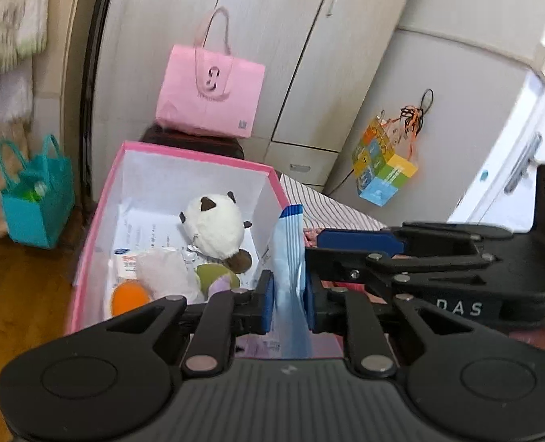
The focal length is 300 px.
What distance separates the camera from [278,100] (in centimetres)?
106.3

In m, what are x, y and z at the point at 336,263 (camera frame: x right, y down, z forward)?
(0.032, 0.021, 0.146)

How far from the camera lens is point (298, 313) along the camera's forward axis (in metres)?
0.13

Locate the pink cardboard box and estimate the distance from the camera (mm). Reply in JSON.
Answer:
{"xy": [188, 160], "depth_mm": 367}

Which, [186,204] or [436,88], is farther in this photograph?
[436,88]

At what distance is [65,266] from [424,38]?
161.2 cm

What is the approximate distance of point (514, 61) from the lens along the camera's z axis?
522 millimetres

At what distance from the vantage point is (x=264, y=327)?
102 mm

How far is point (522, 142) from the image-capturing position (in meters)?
0.61

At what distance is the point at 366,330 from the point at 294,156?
1.23m

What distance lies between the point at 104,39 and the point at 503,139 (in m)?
1.23

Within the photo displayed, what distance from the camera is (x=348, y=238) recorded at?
0.624 feet

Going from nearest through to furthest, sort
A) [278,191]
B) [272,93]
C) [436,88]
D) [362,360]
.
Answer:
[362,360], [278,191], [436,88], [272,93]

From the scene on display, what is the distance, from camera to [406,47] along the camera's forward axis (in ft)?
3.17

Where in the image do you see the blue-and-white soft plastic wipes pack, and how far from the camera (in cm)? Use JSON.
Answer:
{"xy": [293, 276], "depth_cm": 13.7}

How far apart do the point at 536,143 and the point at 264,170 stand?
0.84 metres

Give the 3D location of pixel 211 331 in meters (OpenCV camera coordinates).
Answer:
(-0.017, 0.030, 0.077)

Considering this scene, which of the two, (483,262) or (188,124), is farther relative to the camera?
(188,124)

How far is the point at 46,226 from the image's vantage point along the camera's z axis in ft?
2.44
